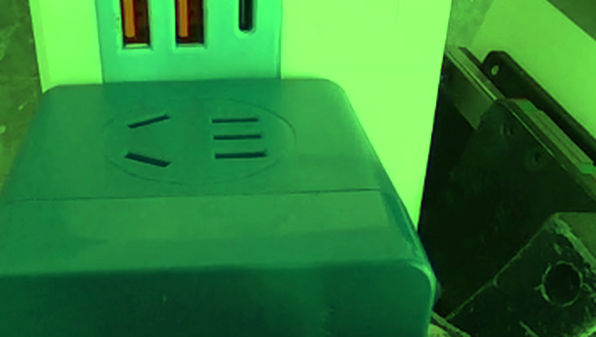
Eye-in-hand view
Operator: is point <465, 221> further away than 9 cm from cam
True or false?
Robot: True.
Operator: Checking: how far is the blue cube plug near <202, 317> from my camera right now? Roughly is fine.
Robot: ~9 cm.
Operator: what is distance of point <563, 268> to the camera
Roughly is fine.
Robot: ~14 cm.
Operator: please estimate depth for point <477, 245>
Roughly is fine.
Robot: ~18 cm.
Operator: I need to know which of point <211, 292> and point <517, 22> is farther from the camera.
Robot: Point <517, 22>.
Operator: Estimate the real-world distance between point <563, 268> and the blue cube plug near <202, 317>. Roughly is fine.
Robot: ~8 cm.
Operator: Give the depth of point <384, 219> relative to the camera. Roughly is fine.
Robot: ~10 cm.
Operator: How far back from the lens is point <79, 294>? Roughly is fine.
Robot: ~9 cm.
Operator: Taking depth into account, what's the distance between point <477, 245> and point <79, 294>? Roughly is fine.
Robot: ~12 cm.
